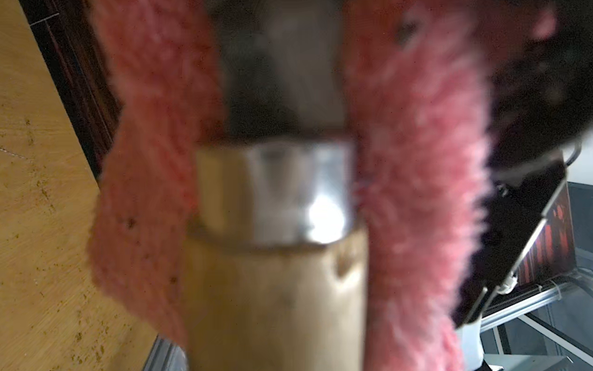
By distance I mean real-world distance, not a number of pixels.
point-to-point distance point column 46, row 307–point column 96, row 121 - 35.1 centimeters.
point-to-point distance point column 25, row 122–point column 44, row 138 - 3.4 centimeters.
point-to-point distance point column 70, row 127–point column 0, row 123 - 15.3 centimeters.
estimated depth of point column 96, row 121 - 57.0 centimeters.
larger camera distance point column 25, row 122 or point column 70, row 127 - Point column 70, row 127.
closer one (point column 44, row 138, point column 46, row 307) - Point column 46, row 307.
